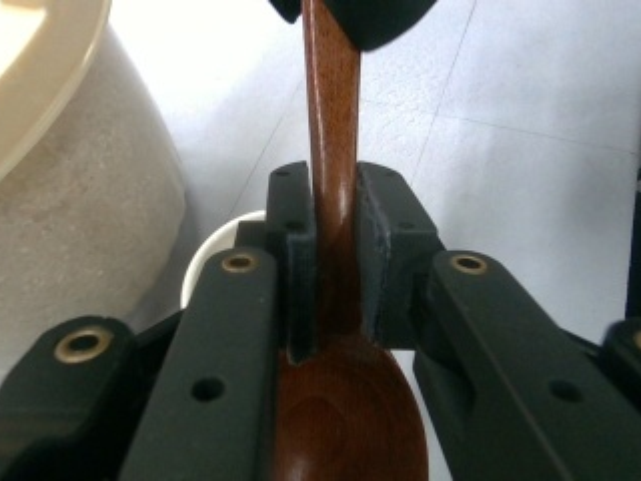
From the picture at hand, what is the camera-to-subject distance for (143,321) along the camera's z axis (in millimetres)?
224

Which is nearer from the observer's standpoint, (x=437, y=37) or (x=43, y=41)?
(x=43, y=41)

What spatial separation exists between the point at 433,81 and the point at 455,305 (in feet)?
0.793

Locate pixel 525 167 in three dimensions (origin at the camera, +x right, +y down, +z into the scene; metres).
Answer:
(0.112, -0.040, 0.242)

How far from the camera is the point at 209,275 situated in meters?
0.076

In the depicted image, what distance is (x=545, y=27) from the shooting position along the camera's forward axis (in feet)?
0.954

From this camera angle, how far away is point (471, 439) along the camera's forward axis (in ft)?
0.209

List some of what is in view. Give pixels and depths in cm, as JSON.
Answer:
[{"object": "brown wooden spoon", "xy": [333, 189], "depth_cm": 10.1}]

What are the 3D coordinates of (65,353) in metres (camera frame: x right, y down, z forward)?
(-0.037, 0.016, 0.060)

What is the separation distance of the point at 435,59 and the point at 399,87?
33mm

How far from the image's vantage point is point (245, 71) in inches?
11.95

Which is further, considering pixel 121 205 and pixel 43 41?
pixel 121 205

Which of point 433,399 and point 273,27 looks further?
point 273,27

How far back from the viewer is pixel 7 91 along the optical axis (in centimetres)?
10.3

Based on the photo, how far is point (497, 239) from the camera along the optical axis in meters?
0.223

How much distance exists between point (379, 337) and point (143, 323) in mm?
171

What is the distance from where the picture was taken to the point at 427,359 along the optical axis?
83 millimetres

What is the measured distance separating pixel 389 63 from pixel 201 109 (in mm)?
130
